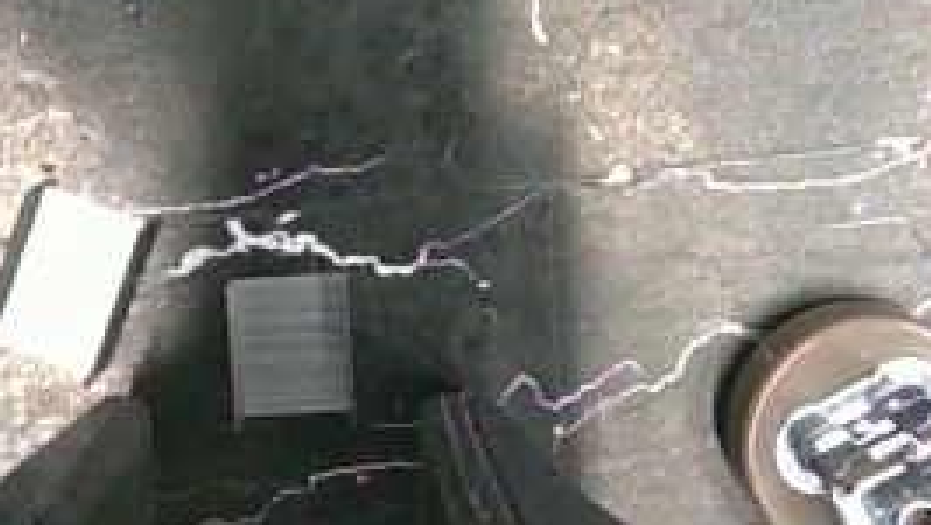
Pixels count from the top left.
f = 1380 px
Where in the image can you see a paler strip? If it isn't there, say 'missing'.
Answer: (x=71, y=278)
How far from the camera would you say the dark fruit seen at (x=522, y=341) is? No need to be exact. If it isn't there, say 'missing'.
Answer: missing
